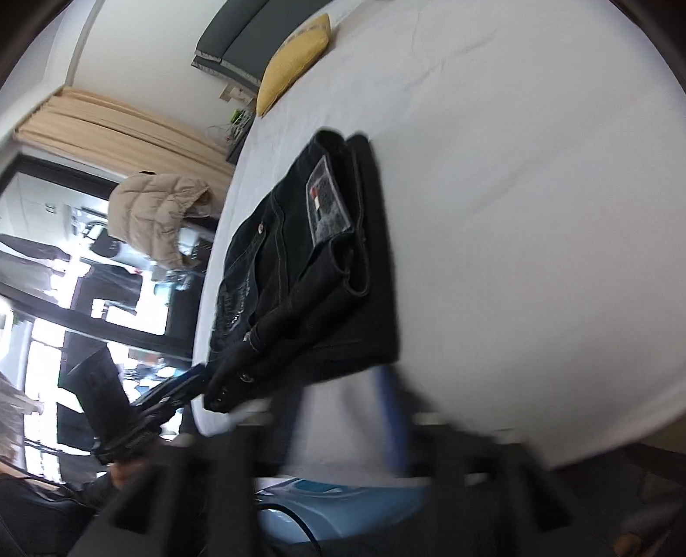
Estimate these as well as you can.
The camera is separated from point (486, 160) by 6 in.
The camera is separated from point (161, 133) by 54 in.
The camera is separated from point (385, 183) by 9 in.
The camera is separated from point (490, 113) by 6 in.
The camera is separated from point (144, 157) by 48 in.
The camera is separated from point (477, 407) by 5 in.
